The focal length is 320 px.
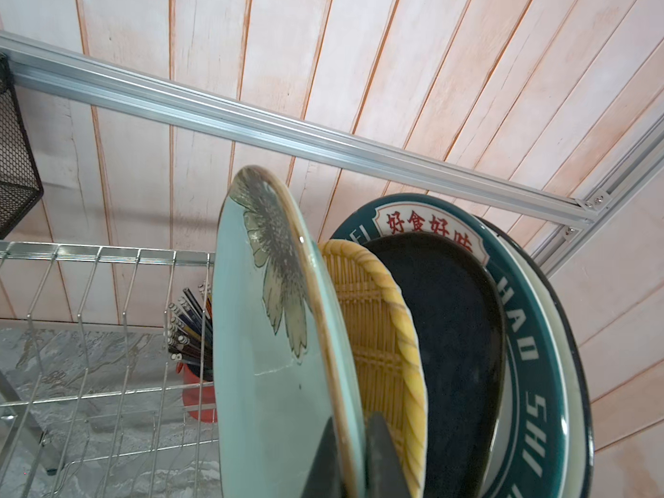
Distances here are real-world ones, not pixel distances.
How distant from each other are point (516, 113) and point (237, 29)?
35.3 centimetres

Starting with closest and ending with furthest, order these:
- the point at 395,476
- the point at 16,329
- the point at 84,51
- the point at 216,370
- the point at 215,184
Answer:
the point at 395,476 → the point at 216,370 → the point at 84,51 → the point at 215,184 → the point at 16,329

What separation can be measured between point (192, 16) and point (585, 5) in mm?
419

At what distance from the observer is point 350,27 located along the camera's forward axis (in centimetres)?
33.9

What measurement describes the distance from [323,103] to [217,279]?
0.25m

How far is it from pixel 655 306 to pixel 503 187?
0.27 m

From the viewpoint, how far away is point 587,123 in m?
0.42

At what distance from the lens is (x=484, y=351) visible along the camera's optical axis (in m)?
0.14

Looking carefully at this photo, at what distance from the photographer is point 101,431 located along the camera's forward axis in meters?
0.44

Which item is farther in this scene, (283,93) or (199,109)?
(283,93)

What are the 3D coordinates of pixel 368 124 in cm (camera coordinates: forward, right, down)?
(40.7, 4.7, -14.9)

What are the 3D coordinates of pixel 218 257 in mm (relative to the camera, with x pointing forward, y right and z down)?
(217, -75, 5)

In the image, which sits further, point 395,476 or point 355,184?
point 355,184

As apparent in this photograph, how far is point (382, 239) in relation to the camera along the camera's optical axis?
0.20 metres

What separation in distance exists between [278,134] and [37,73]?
21.0cm

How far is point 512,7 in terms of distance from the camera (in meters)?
0.34

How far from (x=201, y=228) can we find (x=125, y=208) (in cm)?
9.3

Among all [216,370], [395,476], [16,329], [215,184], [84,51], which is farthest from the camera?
[16,329]

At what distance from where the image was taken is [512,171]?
0.47 m

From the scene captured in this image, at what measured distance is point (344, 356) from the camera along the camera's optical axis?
3.04 inches

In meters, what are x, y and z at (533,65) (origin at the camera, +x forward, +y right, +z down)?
(0.374, 0.246, -0.210)

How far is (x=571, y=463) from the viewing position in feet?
0.37

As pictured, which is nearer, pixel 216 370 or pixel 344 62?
pixel 216 370
